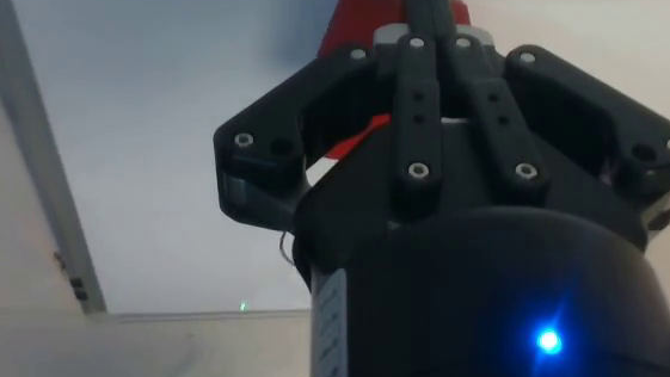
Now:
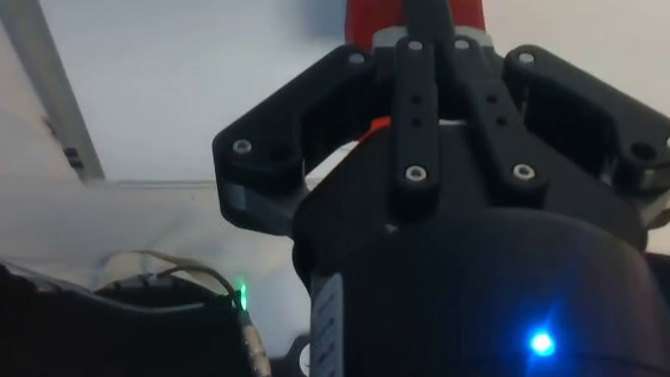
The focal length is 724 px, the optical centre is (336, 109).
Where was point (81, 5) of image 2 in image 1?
[89, 141]
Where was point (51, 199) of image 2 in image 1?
[57, 337]
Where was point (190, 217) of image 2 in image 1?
[187, 357]
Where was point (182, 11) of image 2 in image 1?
[170, 144]
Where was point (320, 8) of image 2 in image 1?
hidden
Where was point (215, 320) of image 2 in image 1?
out of view
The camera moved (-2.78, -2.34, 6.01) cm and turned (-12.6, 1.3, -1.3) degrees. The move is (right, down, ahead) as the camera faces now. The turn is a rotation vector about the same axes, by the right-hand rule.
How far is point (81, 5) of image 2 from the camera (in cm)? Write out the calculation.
Match in image 1: (89, 141)
Lens distortion: small
Corrected for the turn = (89, 141) rotated by (12.6, -1.3, 1.3) degrees = (68, -26)
Disparity in y = -26 - 5 = -31 px
Pixels from centre = -26 - 109 = -135 px
Depth = (focal length × move down - pixels from centre × move ahead) / disparity = (724 × (-2.34) - (-135) × 6.01) / (-31) = (-1694.16 - (-811.35)) / (-31) = -882.81 / (-31) = 28.5 cm
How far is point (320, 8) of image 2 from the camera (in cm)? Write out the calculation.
Match in image 1: hidden, so can't triangulate
Depth ≈ 29.8 cm
